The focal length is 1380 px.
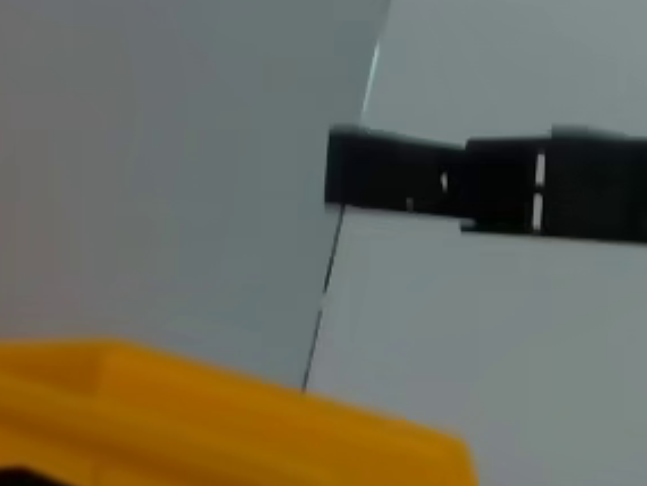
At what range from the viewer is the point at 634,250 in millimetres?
916

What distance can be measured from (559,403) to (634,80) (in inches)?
8.77

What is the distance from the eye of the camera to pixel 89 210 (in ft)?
2.34

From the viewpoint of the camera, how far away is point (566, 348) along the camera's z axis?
0.93 metres

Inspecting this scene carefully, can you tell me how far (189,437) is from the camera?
47.9 centimetres

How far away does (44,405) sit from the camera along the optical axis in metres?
0.50

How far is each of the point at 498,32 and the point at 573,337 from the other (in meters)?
0.21

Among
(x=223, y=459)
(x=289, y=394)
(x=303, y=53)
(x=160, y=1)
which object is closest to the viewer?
(x=223, y=459)

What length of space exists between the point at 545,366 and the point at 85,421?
1.615 feet

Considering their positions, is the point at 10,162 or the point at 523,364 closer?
the point at 10,162

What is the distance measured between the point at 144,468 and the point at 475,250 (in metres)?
0.49

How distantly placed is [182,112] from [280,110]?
0.348 ft

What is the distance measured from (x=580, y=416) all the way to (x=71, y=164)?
40.6 cm

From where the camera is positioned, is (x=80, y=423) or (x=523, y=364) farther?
(x=523, y=364)

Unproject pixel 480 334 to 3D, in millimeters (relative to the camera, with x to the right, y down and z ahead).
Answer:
(107, 63, 942)

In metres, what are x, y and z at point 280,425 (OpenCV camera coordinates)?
(-0.019, 0.080, 0.607)

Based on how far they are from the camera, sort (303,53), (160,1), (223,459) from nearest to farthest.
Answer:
1. (223,459)
2. (160,1)
3. (303,53)

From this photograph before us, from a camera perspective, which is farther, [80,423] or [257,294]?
[257,294]

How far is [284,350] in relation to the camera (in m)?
0.94

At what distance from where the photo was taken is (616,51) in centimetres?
92.2

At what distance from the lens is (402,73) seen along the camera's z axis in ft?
3.15

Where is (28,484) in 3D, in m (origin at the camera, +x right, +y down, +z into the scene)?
(-0.089, 0.074, 0.427)

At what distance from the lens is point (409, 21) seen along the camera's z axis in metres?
0.96
